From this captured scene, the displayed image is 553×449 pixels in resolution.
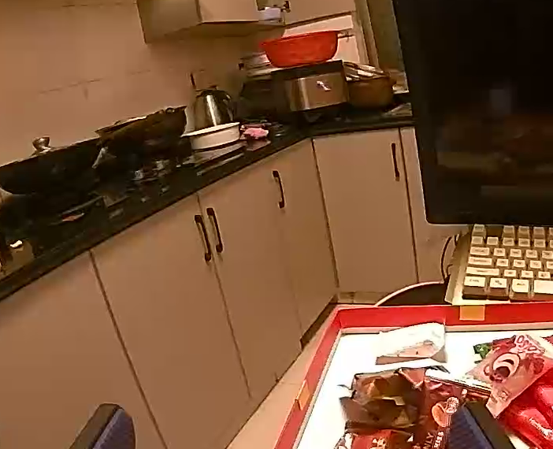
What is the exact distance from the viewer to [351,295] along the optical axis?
2.032 m

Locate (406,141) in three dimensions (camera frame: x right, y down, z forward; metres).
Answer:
(0.473, -0.311, 1.726)

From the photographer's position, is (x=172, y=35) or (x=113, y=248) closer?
(x=113, y=248)

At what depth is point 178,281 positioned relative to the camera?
3.827 feet

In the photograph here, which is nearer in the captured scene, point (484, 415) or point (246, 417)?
point (484, 415)

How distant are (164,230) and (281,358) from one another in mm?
700

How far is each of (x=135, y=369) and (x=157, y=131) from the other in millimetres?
745

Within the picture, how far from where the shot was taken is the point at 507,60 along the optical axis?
0.466 meters

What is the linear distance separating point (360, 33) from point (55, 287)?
1.853 meters

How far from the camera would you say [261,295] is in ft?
4.930

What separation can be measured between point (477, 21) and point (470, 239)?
25.5 cm

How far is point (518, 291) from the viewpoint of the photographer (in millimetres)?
440

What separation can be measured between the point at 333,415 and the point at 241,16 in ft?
6.071

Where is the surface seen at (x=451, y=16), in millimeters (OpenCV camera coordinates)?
(187, -230, 472)

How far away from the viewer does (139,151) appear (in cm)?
145.7

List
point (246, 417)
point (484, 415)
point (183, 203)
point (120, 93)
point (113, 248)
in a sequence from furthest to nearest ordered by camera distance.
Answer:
point (120, 93) > point (246, 417) > point (183, 203) > point (113, 248) > point (484, 415)

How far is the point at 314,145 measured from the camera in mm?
1874

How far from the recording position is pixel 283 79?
6.099ft

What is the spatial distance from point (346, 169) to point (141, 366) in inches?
44.71

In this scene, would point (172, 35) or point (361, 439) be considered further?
point (172, 35)

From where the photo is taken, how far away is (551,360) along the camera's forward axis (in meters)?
0.283

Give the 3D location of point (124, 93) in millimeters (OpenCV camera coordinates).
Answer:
(-565, -498, 1719)

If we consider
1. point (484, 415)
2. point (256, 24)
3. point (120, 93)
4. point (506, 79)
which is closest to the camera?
point (484, 415)
